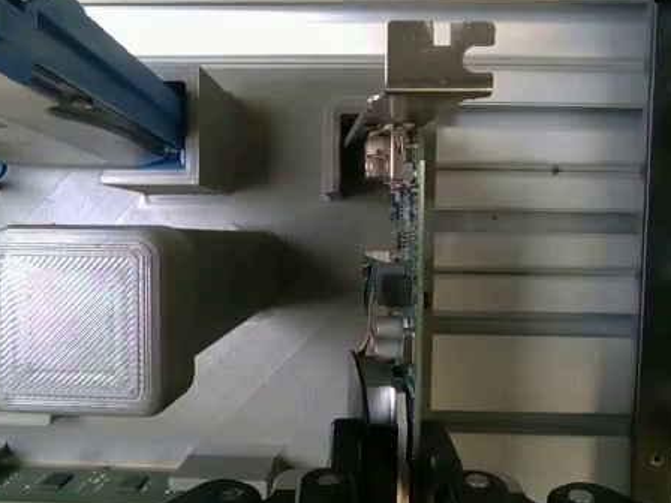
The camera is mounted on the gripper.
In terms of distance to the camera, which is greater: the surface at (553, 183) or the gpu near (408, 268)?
the surface at (553, 183)

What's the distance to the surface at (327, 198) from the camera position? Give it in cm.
22.7 centimetres

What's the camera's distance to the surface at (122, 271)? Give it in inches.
3.4 inches

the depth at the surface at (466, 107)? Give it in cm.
22.9 centimetres

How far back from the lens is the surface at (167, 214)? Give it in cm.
23.0 centimetres

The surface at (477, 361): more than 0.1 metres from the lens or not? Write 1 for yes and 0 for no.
1

